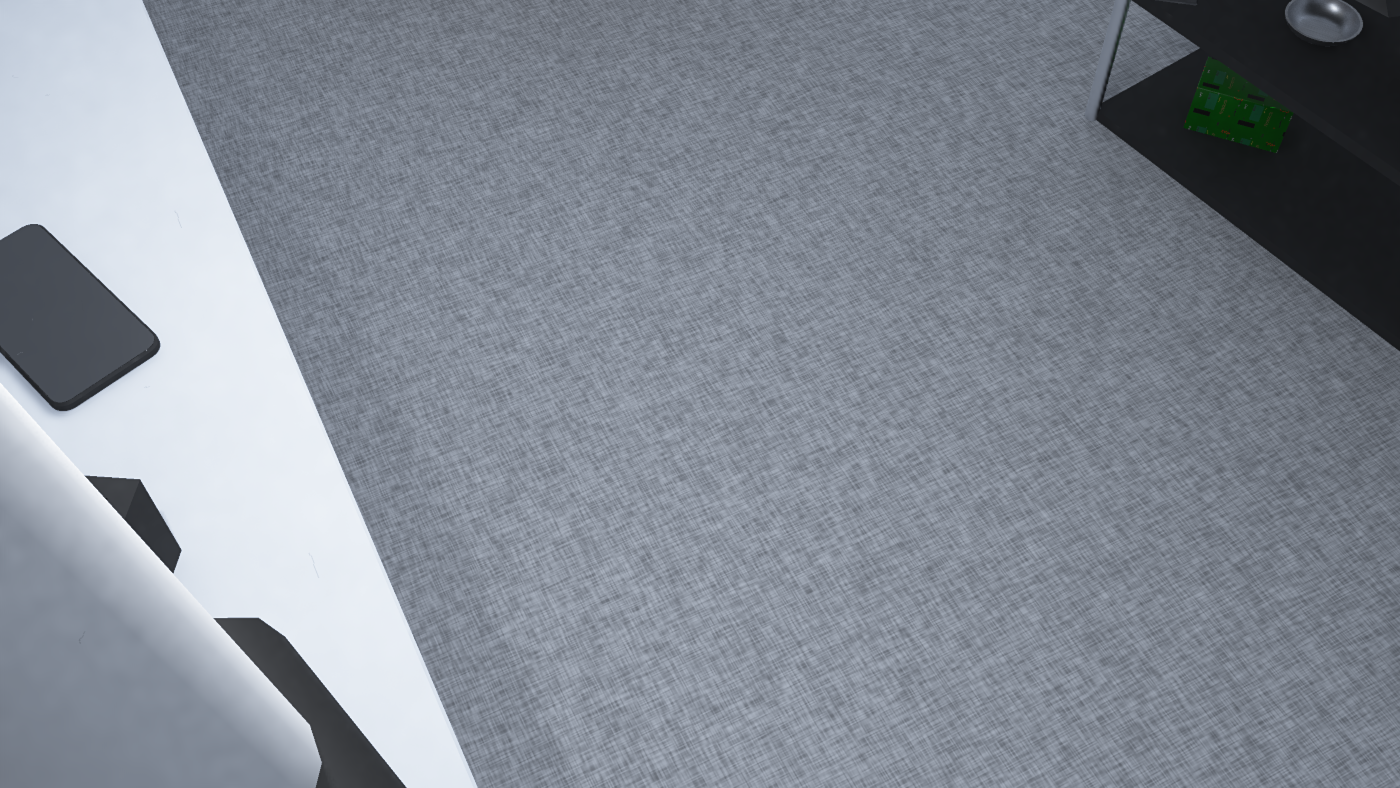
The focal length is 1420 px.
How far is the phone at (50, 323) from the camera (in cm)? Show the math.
Actual size ≈ 7.9 cm
Opposite edges: (11, 363), (97, 278)
Size in pixels = sqrt((97 - 11)^2 + (363 - 278)^2) = 121 px
Depth = focal length * actual size / size in pixels = 1420 * 7.9 / 121 = 92.7 cm
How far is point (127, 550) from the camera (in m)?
0.371
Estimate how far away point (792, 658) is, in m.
1.466
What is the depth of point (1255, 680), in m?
1.445
